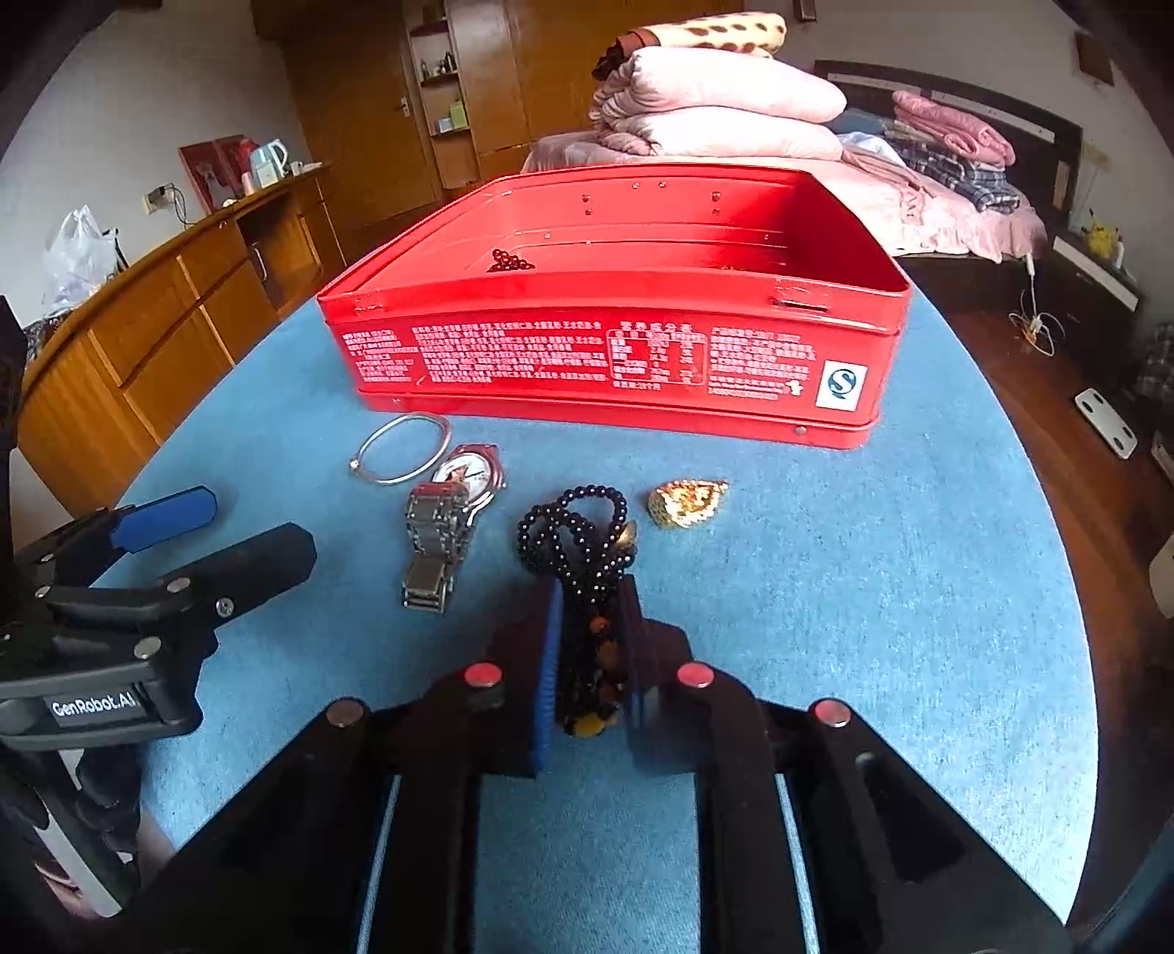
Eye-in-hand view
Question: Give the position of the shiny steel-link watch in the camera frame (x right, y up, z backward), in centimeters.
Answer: (-4.5, -1.4, -13.9)

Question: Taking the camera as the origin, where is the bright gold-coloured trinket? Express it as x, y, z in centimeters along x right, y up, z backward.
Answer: (3.3, -0.7, -14.6)

